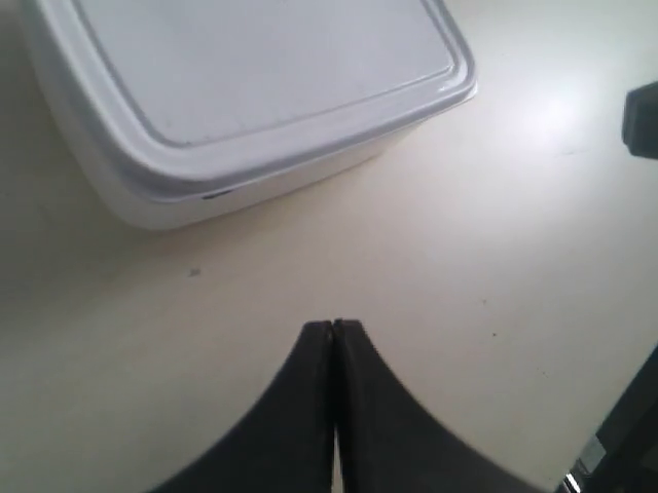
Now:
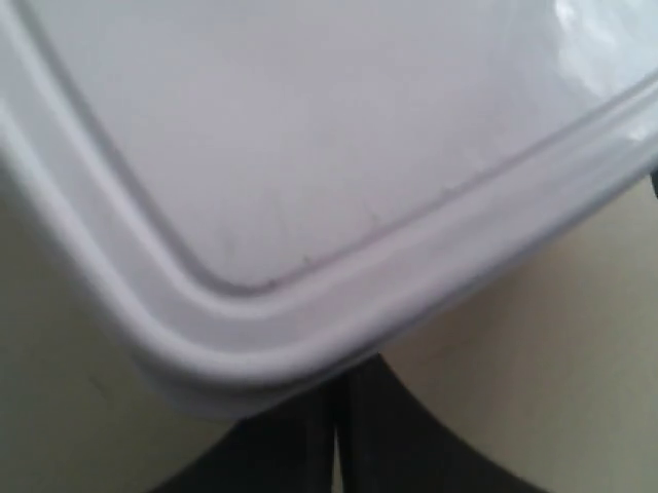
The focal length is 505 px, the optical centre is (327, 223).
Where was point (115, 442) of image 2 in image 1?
[53, 248]
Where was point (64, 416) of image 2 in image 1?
[20, 230]
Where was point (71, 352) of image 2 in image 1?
[27, 195]
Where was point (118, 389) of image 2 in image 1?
[56, 220]
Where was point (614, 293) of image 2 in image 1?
[375, 208]
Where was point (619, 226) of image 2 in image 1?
[378, 173]
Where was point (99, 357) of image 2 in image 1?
[44, 200]
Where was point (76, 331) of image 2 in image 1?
[31, 183]
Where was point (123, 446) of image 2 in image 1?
[58, 252]
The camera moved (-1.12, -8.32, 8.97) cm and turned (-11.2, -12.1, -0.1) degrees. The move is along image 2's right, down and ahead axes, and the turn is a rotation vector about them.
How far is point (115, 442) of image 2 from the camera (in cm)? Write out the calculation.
Same point in image 1: (53, 248)
Lens distortion: small
Corrected for the turn = (53, 248) rotated by (11.2, 12.1, 0.1) degrees = (177, 150)
Shift in y = 150 - 442 = -292 px
Pixels from centre = 150 - 223 = -73 px
Depth = (focal length * move down - pixels from centre * move ahead) / shift = (505 * (-8.32) - (-73) * 8.97) / (-292) = (-4201.6 - (-654.81)) / (-292) = -3546.79 / (-292) = 12.1 cm
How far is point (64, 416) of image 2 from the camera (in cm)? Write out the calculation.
Same point in image 1: (20, 230)
Lens distortion: small
Corrected for the turn = (20, 230) rotated by (11.2, 12.1, 0.1) degrees = (148, 134)
Shift in y = 134 - 416 = -282 px
Pixels from centre = 134 - 223 = -89 px
Depth = (focal length * move down - pixels from centre * move ahead) / shift = (505 * (-8.32) - (-89) * 8.97) / (-282) = (-4201.6 - (-798.33)) / (-282) = -3403.27 / (-282) = 12.1 cm
